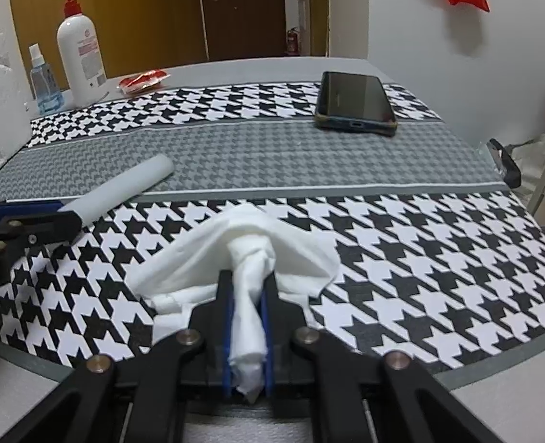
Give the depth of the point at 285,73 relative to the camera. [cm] 39.2 centimeters
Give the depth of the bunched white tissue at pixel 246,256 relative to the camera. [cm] 10.8 centimeters
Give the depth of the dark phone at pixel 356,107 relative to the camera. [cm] 26.1 centimeters
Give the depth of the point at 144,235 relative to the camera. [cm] 16.1 centimeters
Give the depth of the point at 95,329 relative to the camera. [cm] 11.4 centimeters
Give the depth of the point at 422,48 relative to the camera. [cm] 104.6 centimeters
